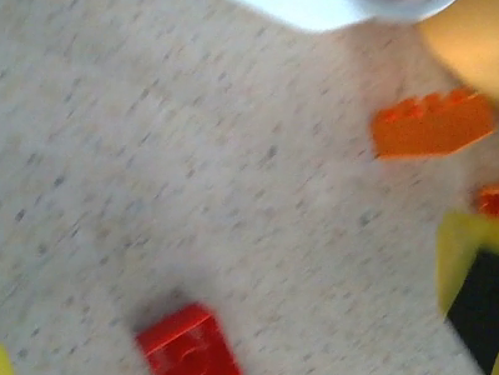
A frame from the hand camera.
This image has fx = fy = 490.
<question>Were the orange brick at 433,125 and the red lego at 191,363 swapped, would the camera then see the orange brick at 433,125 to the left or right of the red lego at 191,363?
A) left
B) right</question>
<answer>A</answer>
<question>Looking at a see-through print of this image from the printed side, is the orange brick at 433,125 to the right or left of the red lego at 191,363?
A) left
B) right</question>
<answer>B</answer>
